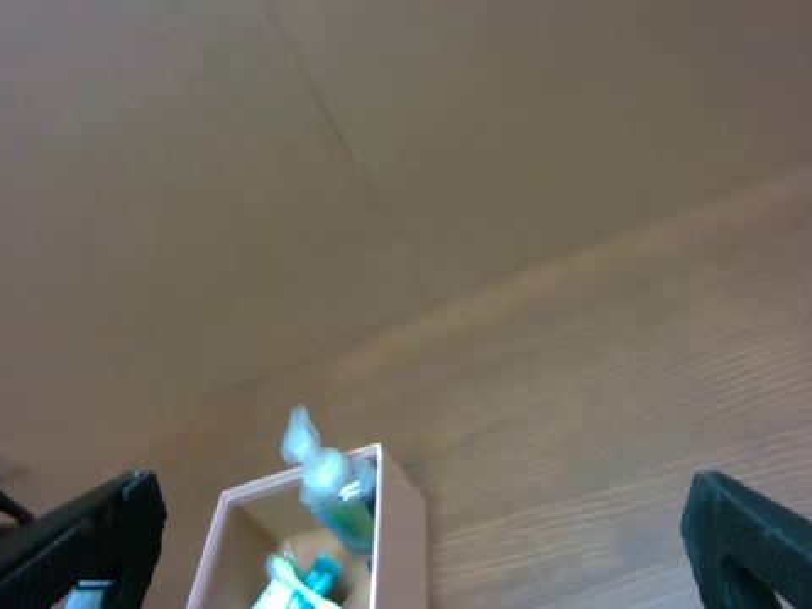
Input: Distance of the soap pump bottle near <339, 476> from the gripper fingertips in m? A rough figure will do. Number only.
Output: 0.42
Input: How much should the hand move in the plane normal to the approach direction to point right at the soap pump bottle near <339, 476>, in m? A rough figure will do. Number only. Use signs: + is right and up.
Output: [-0.07, -0.28]
